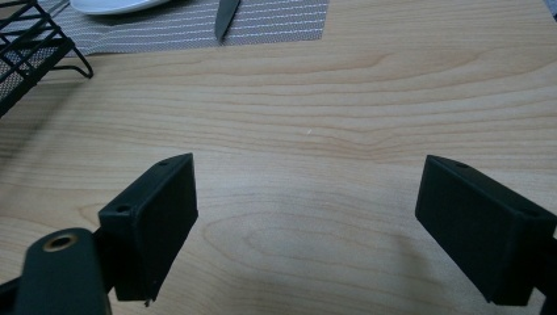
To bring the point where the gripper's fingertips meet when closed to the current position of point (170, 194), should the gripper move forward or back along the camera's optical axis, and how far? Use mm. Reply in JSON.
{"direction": "back", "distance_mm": 35}

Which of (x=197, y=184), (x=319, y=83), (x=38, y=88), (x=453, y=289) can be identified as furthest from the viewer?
(x=38, y=88)

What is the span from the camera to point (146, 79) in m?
0.219

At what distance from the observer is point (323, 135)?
0.490 ft

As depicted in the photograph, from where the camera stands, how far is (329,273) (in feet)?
0.355

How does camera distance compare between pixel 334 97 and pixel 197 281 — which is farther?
pixel 334 97

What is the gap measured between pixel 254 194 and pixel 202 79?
0.353 feet

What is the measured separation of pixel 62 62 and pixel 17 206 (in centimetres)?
16.7

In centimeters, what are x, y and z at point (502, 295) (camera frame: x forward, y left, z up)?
(6.5, -5.2, -3.2)

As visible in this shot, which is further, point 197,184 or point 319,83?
point 319,83

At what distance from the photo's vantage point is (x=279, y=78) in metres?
0.186

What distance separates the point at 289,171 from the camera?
0.140 m

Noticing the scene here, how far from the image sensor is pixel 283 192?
0.439 feet

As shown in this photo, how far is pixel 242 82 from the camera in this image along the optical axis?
0.628ft

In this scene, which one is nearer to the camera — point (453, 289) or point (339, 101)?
point (453, 289)

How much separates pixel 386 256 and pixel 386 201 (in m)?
0.024

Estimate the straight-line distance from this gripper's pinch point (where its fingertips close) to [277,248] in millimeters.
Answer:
31

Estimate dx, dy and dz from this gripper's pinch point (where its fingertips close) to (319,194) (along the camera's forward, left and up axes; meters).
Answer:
(0.017, -0.010, -0.008)

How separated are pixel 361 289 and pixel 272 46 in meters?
0.172

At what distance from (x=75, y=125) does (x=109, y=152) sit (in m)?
0.051

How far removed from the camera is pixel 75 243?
0.186ft

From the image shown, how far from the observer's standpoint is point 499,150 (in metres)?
0.125

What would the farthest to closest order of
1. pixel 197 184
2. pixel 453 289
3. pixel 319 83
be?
pixel 319 83, pixel 197 184, pixel 453 289

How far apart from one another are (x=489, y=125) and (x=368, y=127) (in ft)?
0.179

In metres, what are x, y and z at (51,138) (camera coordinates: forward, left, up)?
(0.197, 0.157, 0.014)

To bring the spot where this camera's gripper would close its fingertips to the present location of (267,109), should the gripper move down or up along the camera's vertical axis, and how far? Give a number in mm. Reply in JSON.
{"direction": "up", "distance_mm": 37}

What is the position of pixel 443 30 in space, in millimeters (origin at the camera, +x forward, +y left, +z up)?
(181, -107, 82)
